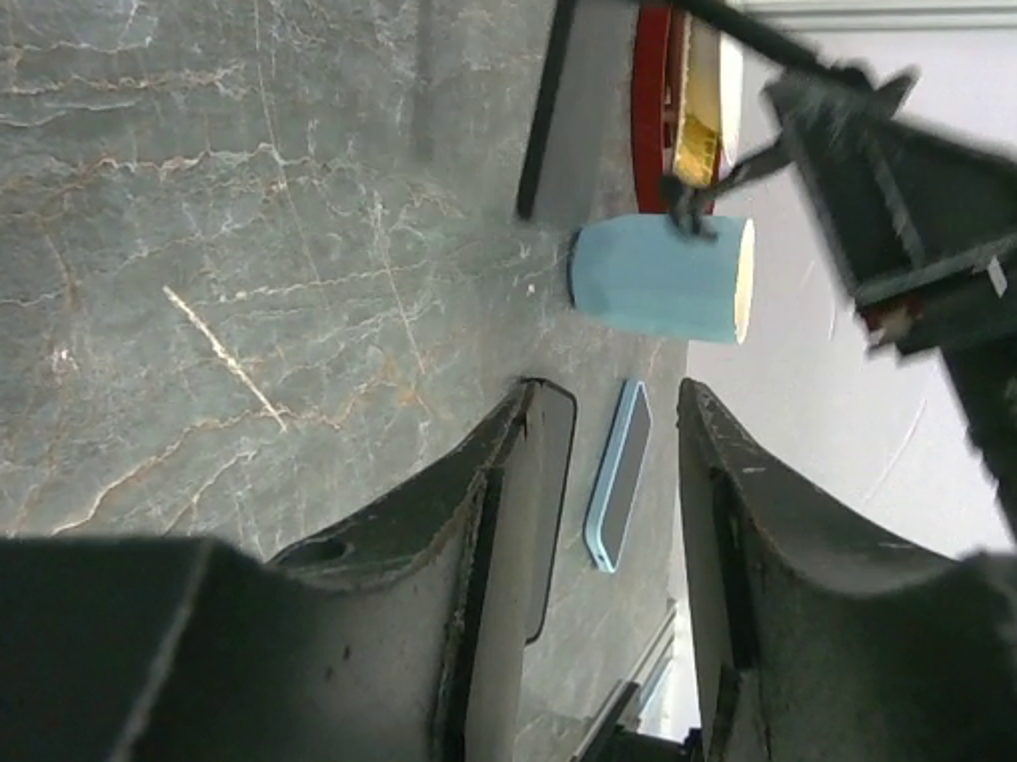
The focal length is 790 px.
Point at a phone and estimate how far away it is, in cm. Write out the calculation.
Pixel: (631, 427)
Edges: (597, 565), (641, 382)
Span in pixels = sqrt((641 - 597)^2 + (565 - 382)^2) = 188 px
Physical span: about 15.7 cm
Distance from the camera = focal length * physical span / span in pixels = 790 * 15.7 / 188 = 66.0 cm
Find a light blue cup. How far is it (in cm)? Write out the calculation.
Pixel: (653, 281)
Edges: (658, 334), (663, 216)
Span in pixels = sqrt((663 - 658)^2 + (334 - 216)^2) = 118 px
Physical span: about 7.5 cm
Distance from the camera = focal length * physical span / span in pixels = 790 * 7.5 / 118 = 50.2 cm
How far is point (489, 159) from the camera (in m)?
0.390
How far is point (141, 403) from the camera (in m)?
0.203
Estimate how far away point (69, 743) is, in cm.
2.9
